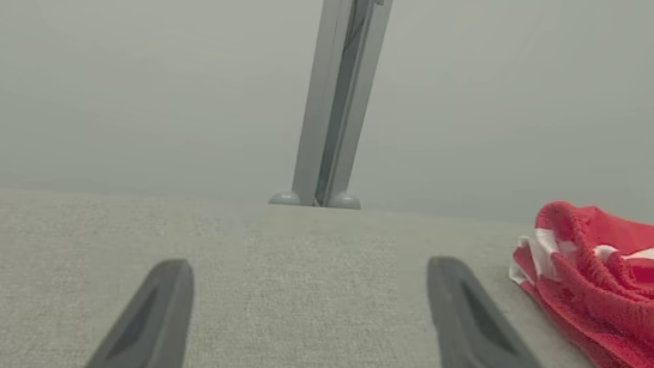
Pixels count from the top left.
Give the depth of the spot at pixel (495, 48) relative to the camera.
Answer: It's about 65.6 centimeters away.
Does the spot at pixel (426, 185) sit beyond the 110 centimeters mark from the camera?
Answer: nope
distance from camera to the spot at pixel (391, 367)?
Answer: Roughly 26.6 centimeters from the viewpoint.
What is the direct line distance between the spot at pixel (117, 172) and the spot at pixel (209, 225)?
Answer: Looks like 32.0 centimeters.
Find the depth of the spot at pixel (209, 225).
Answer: 36.7 centimeters from the camera.
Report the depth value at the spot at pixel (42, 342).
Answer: That's 25.0 centimeters.
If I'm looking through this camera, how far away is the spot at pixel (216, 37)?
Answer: About 59.3 centimeters from the camera.
